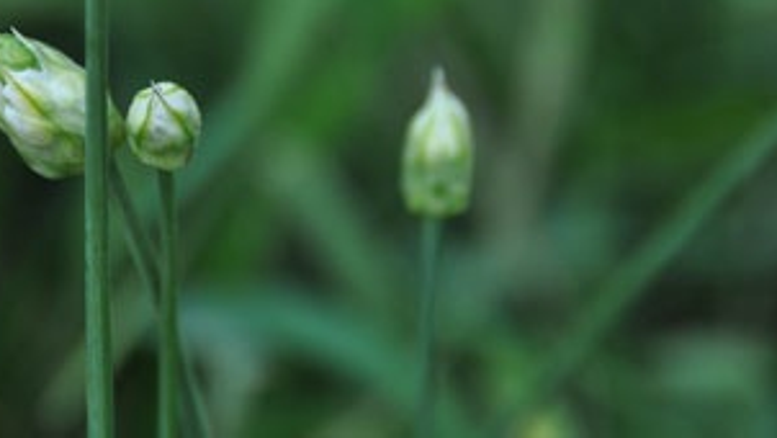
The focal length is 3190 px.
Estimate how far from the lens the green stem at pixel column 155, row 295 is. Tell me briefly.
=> Somewhere near 34.3 cm.
